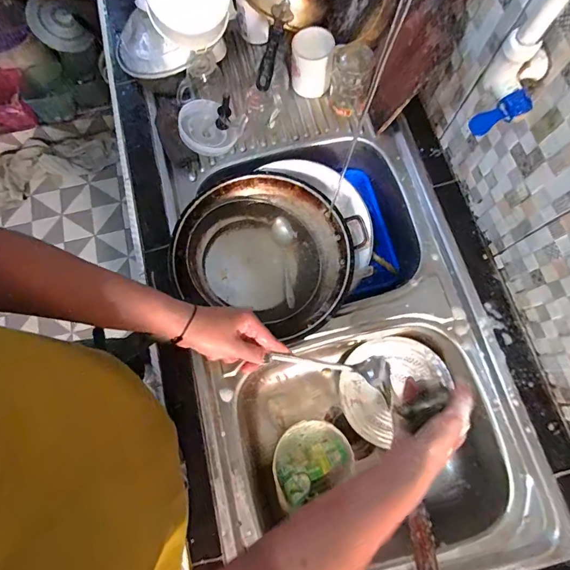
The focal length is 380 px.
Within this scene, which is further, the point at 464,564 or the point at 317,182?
the point at 317,182

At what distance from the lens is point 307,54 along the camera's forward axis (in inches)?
27.50

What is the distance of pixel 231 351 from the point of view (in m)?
0.444

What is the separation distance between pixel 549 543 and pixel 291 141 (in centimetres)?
78.5

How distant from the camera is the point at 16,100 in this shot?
159.1 cm

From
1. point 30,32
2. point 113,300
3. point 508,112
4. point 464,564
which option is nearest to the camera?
point 113,300

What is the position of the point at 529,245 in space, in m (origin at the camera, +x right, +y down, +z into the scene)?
(0.369, -0.062, 0.581)

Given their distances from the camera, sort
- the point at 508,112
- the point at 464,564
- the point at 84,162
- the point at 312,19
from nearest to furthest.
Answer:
the point at 508,112 < the point at 464,564 < the point at 312,19 < the point at 84,162

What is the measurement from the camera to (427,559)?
0.570 metres

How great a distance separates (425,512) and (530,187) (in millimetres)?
521

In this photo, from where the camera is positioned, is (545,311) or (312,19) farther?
(312,19)

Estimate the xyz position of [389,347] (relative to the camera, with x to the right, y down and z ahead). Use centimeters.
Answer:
(20.3, 12.0, 75.2)

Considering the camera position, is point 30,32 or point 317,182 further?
point 30,32

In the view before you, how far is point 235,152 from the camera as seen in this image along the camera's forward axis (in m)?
0.754

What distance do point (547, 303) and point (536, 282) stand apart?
0.114 ft

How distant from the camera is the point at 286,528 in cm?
43.0

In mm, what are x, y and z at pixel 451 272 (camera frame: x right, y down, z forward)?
(295, -26, 681)

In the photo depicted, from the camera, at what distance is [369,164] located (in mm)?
810

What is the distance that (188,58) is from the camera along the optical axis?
71.7 centimetres

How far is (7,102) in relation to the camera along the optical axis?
1.566 meters

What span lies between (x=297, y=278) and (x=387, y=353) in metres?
0.243

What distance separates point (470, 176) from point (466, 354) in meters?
0.313

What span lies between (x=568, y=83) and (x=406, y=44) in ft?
0.994
